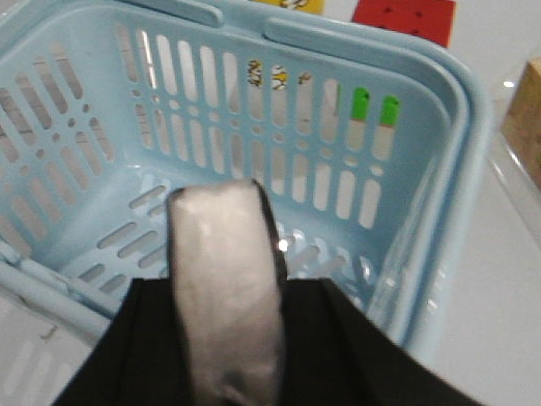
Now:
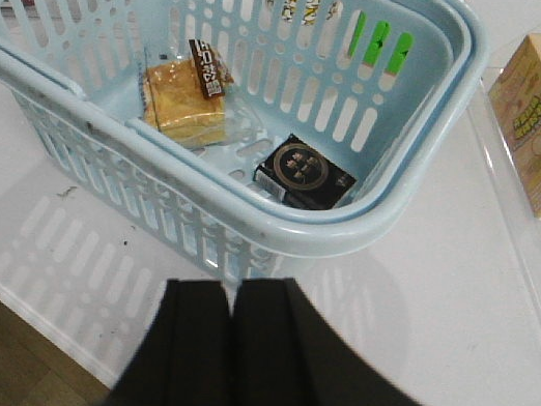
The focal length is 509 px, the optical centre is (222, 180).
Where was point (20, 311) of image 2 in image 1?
out of view
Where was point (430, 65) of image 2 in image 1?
[425, 127]
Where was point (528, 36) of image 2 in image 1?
[529, 62]
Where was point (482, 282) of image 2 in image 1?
out of view
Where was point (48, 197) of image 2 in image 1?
[31, 341]
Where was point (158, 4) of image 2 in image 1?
[120, 105]
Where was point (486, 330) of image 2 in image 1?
out of view
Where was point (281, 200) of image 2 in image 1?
hidden
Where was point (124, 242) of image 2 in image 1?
hidden
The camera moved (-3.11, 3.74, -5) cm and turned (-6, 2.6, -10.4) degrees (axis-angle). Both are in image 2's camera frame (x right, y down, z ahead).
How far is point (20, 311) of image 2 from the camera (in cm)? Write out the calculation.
In image 1: out of view, so can't triangulate
Depth ≈ 39.5 cm
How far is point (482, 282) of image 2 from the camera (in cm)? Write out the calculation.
In image 1: out of view, so can't triangulate
Depth ≈ 42.9 cm
